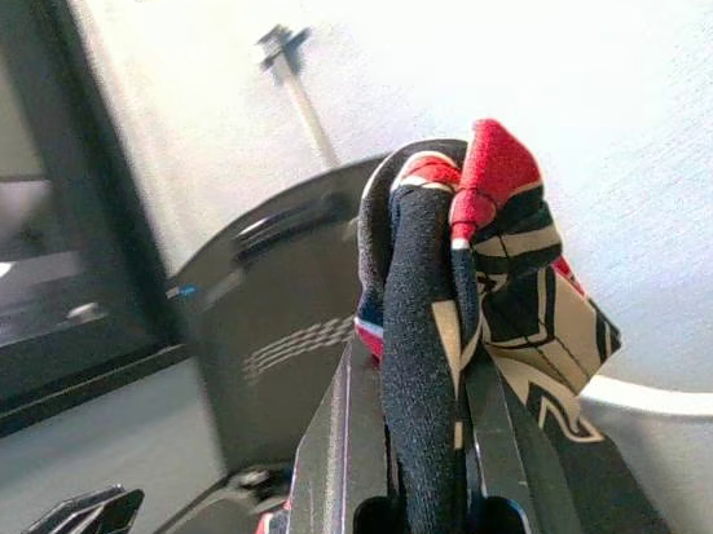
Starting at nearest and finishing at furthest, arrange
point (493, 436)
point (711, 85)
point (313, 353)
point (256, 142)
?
point (493, 436)
point (711, 85)
point (313, 353)
point (256, 142)

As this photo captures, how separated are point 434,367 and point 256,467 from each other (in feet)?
1.792

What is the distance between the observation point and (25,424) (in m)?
0.613

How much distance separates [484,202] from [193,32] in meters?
0.766

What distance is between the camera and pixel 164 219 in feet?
2.632

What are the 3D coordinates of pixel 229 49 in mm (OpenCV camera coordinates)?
(-171, -293, 701)

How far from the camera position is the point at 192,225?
77.6 cm

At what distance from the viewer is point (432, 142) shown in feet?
0.313

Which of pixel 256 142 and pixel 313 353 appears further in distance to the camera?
pixel 256 142

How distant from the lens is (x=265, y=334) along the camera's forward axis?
0.550m

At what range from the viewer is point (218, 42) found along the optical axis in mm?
710

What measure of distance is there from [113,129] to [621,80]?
711 millimetres

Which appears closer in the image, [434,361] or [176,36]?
[434,361]

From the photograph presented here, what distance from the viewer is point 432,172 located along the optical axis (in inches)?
3.42

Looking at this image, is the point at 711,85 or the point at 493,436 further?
the point at 711,85

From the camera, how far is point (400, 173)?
9.0 cm

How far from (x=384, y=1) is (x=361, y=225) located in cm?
55.1

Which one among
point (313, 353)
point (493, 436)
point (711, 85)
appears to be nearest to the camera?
point (493, 436)

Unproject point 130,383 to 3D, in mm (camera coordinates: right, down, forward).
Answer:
(-319, 164, 731)

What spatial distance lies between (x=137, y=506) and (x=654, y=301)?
42.9 centimetres

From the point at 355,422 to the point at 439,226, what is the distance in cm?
3.1

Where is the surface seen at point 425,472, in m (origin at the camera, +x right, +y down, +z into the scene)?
(0.009, 0.026, 0.067)

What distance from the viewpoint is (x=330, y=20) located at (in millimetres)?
602
